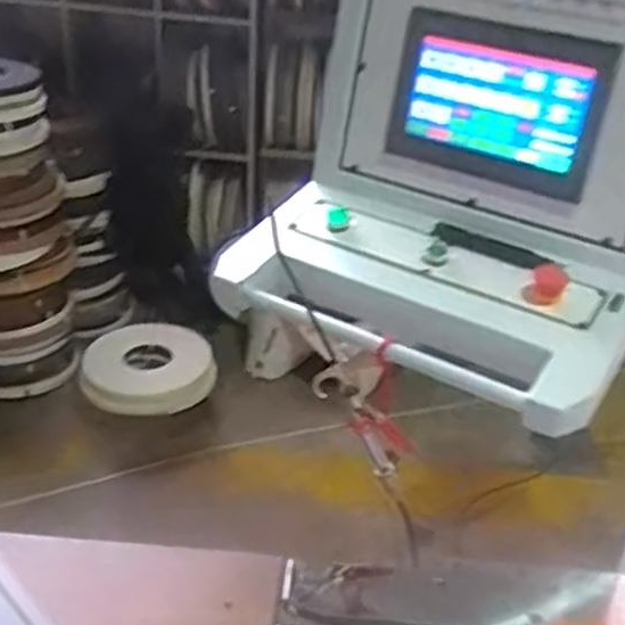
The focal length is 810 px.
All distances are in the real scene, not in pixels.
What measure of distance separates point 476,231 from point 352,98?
277mm

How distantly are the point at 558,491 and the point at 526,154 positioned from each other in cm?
162.7

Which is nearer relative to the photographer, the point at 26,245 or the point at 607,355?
the point at 607,355

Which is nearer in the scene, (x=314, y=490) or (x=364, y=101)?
(x=364, y=101)

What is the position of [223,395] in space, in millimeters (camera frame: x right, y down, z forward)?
(-297, 279, 2751)

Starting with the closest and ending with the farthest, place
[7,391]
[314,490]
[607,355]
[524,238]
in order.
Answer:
1. [607,355]
2. [524,238]
3. [314,490]
4. [7,391]

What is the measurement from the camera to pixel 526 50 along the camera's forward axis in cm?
99.0

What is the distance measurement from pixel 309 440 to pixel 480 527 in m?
0.591

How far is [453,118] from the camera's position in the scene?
1047mm

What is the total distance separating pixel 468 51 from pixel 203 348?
1.834 metres

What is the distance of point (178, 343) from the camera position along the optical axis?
8.913 feet

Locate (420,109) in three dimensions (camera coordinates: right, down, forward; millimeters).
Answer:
(144, -269, 1063)

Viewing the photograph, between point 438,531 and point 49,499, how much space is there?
117.6 centimetres

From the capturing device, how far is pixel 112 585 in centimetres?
95.0

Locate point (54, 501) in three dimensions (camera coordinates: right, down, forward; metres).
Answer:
(-0.776, 0.568, 2.490)

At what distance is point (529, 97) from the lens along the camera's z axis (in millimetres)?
987

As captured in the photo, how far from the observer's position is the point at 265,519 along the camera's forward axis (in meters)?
2.454

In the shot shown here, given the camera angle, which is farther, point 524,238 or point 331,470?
point 331,470

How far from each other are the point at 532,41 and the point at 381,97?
9.26 inches

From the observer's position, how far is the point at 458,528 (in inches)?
95.98

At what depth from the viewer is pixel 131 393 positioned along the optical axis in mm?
2659

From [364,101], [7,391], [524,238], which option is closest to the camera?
[524,238]

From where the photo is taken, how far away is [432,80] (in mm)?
1051
